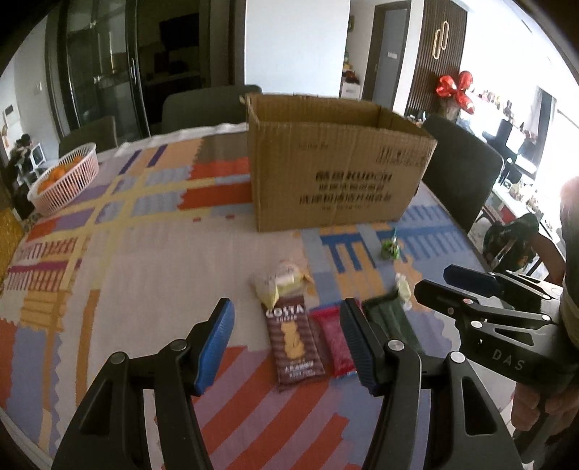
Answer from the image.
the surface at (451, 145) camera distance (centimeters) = 56.7
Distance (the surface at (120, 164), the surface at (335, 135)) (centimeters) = 56.0
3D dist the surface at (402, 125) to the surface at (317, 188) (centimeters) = 19.0
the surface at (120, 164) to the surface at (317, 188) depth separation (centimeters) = 19.3
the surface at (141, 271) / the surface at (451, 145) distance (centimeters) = 92.4
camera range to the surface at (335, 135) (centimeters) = 19.9
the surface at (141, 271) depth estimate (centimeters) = 24.3
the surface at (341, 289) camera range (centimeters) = 24.6
